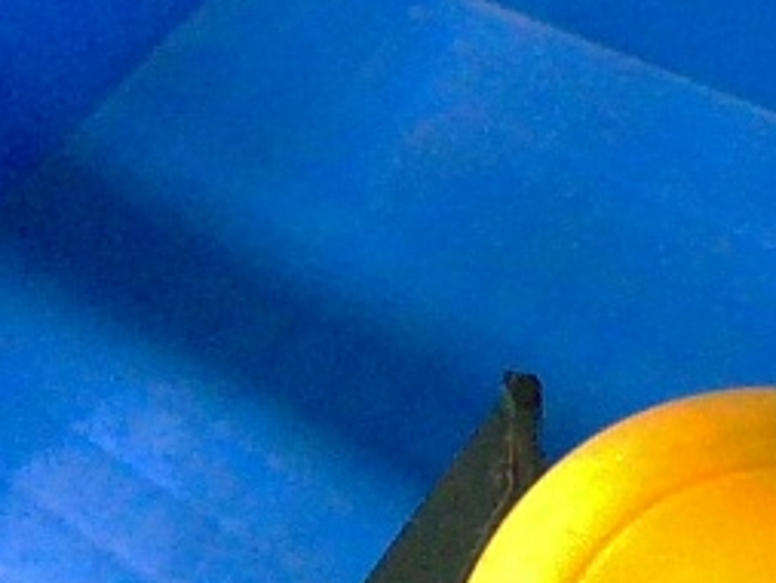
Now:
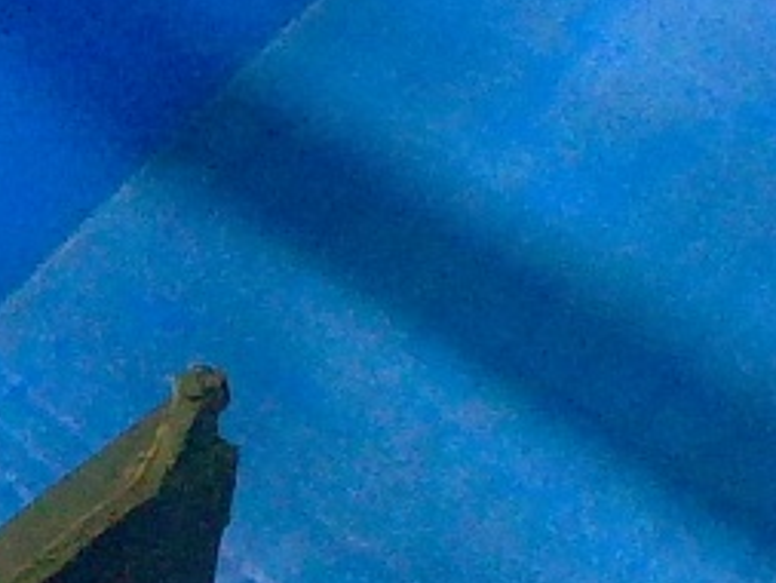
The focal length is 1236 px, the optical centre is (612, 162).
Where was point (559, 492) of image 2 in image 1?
[376, 531]
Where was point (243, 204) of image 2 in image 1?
[69, 272]
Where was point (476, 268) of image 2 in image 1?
[297, 321]
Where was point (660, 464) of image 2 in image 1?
hidden
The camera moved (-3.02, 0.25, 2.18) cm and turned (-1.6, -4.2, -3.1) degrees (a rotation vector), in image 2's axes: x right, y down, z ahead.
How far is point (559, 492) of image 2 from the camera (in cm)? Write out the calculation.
In image 1: (376, 531)
Lens distortion: small
With the camera's turn undone = (376, 531) rotated by (1.6, 4.2, 3.1) degrees = (452, 479)
Parallax in x = 452 - 559 = -107 px
Pixels from centre = 452 - 612 = -160 px
Depth = (focal length * move right - pixels from centre * move ahead) / parallax = (1236 * (-3.02) - (-160) * 2.18) / (-107) = (-3732.72 - (-348.8)) / (-107) = -3383.92 / (-107) = 31.6 cm
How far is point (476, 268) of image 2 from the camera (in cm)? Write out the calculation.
In image 1: (297, 321)
Lens distortion: small
With the camera's turn undone = (297, 321) rotated by (1.6, 4.2, 3.1) degrees = (386, 269)
Parallax in x = 386 - 476 = -90 px
Pixels from centre = 386 - 612 = -226 px
Depth = (focal length * move right - pixels from centre * move ahead) / parallax = (1236 * (-3.02) - (-226) * 2.18) / (-90) = (-3732.72 - (-492.68)) / (-90) = -3240.04 / (-90) = 36.0 cm
